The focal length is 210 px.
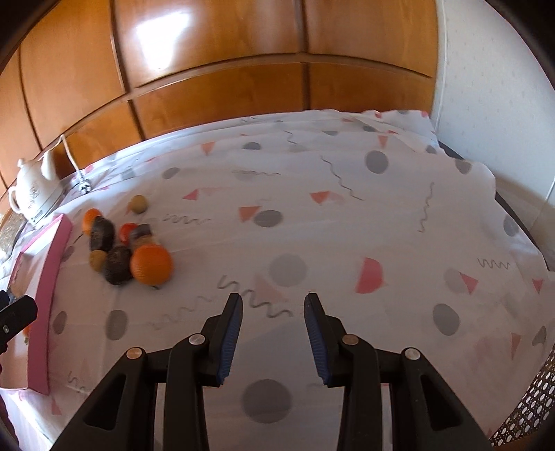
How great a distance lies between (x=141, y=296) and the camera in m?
0.168

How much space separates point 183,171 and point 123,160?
23.6cm

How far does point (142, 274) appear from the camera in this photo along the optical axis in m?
0.159

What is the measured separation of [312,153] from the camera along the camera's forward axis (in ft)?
0.873

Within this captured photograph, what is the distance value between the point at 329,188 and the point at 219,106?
0.324m

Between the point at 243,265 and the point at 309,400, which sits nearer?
the point at 309,400

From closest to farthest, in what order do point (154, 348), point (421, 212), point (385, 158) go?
point (154, 348) < point (421, 212) < point (385, 158)

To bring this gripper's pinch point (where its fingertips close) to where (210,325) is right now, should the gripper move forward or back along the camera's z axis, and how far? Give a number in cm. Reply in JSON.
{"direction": "back", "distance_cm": 4.1}

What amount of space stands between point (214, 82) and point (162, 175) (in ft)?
0.770

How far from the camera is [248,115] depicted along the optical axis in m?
0.410

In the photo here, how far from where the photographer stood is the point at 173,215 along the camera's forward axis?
245mm

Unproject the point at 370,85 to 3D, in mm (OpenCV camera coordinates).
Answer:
(233, -373, 364)

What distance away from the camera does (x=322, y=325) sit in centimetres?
8.6

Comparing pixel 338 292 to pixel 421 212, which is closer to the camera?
pixel 338 292

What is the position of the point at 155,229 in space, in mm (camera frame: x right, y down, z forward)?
(-142, -15, 230)

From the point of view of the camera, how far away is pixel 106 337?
0.450 ft

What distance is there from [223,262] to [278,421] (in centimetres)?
14.0

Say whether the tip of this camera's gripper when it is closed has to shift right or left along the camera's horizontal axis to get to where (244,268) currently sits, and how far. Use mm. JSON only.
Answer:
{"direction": "left", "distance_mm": 25}

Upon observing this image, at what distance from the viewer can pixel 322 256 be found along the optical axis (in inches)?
7.24

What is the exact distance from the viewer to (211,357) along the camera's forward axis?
6.8cm

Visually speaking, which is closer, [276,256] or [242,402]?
[242,402]

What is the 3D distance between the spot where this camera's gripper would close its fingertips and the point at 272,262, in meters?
0.059

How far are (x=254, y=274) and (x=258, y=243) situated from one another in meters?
0.035

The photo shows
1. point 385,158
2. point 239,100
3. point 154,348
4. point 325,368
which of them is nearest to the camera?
point 325,368

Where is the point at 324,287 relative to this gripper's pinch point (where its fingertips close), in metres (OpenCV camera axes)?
(0.040, -0.001, 0.034)

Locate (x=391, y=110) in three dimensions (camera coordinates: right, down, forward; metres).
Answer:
(0.307, -0.341, 0.408)

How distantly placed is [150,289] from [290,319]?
13.1 cm
